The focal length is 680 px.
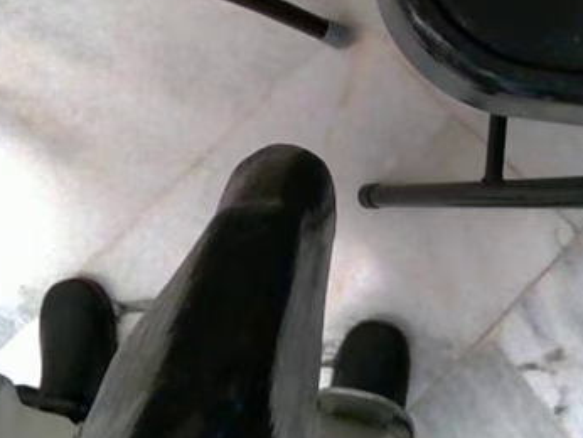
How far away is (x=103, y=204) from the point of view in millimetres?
689

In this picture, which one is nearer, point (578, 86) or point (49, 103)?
point (578, 86)

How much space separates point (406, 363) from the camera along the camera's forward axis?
645 millimetres

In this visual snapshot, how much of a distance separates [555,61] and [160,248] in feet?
1.620

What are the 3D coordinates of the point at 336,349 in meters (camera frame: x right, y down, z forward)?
(0.044, 0.122, 0.661)

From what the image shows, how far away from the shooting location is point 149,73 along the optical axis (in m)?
0.685

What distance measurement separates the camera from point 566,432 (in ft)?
2.081

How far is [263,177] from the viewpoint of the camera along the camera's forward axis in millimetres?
90

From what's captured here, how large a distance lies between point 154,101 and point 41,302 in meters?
0.218

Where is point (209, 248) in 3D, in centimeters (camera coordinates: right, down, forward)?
(-0.8, 0.3, 7.4)

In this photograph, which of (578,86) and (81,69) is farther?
(81,69)

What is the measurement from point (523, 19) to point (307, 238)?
20.9 cm

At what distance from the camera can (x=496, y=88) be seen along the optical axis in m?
0.256

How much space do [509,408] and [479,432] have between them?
36mm

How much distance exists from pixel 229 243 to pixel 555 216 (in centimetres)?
61.5

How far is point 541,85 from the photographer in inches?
9.83

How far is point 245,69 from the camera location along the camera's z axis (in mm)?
671

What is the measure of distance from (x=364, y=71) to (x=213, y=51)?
0.495 feet

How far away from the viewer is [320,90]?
2.166ft

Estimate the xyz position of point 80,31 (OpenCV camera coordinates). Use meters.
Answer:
(-0.209, -0.188, 0.697)
